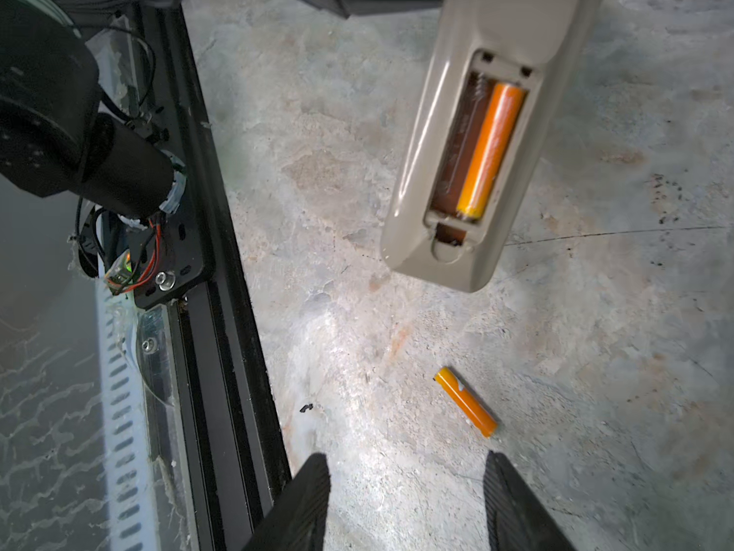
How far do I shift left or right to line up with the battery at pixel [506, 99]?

right: 35 millimetres

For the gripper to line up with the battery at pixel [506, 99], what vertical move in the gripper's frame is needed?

up: 89 millimetres

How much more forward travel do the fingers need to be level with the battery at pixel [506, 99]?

about 61 millimetres

